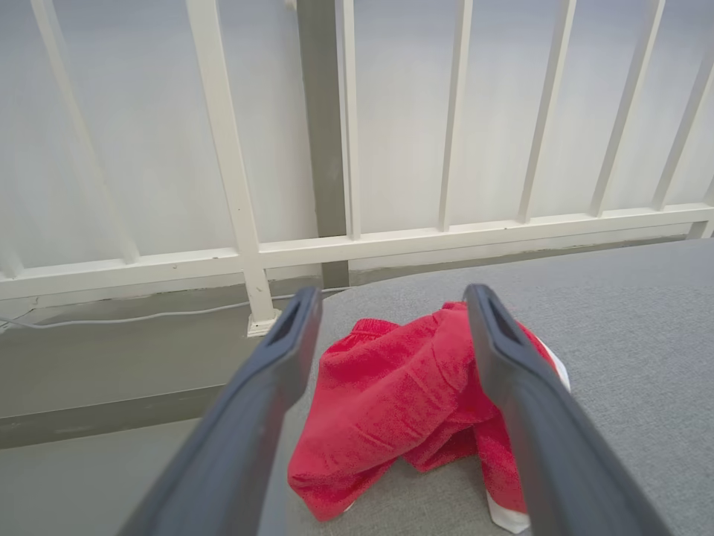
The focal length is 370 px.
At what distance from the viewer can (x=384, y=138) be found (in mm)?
845

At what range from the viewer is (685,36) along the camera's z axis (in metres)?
0.747

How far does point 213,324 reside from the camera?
28.60 inches

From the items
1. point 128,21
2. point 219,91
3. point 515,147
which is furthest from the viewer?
point 515,147

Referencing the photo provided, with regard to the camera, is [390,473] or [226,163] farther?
[226,163]

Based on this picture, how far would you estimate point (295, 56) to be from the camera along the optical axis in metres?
0.755

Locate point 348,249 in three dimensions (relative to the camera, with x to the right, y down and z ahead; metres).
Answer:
(-0.017, -0.037, 0.749)

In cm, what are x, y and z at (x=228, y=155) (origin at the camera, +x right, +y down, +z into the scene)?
(-21.1, -18.5, 61.2)

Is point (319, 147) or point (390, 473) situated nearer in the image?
point (390, 473)

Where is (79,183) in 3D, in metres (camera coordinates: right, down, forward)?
(-0.609, -0.185, 0.818)

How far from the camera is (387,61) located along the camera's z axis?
0.756 m

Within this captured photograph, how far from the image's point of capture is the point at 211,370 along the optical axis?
0.672m

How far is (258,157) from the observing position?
85.4cm

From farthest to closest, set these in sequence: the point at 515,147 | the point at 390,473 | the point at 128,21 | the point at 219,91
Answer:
the point at 515,147, the point at 128,21, the point at 219,91, the point at 390,473

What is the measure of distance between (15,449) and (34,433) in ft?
0.102

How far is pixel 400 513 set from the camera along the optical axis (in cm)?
20.7

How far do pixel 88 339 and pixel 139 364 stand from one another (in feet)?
0.462

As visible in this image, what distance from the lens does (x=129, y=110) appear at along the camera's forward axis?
760 mm

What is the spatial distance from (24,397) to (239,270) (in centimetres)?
41.4

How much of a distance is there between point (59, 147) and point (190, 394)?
1.934 feet

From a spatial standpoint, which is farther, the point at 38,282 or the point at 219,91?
the point at 38,282

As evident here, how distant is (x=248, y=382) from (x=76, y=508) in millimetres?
660

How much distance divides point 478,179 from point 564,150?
0.227 metres
